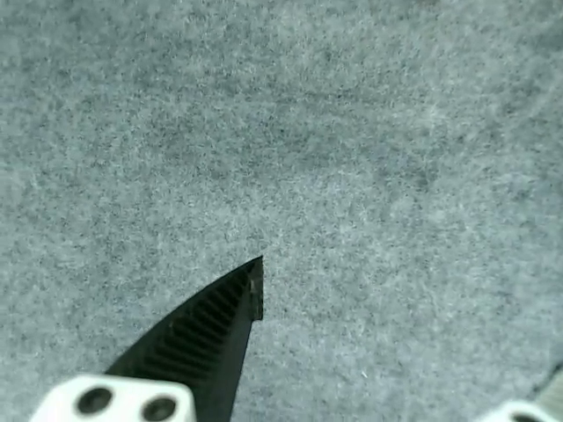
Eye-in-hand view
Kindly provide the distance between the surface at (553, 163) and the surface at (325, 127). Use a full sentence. The segment joining the surface at (553, 163) and the surface at (325, 127) has a length of 8.5 cm.
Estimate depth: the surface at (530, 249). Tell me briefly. The surface at (530, 249) is at a depth of 15.3 cm.
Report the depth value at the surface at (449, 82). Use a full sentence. Looking through the camera, the surface at (449, 82) is about 14.8 cm away.
